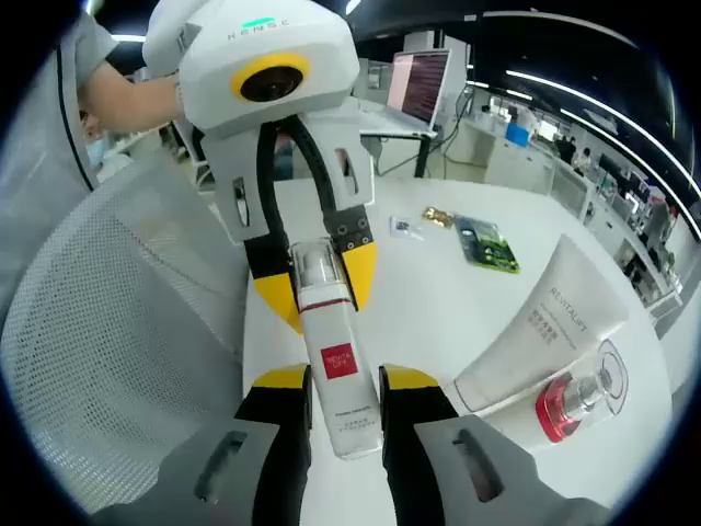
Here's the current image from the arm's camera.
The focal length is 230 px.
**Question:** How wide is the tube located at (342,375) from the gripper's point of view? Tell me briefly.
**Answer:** Roughly 2.4 cm.

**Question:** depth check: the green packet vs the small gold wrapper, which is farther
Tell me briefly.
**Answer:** The small gold wrapper.

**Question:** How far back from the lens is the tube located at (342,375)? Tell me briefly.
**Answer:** Depth: 9.9 cm.

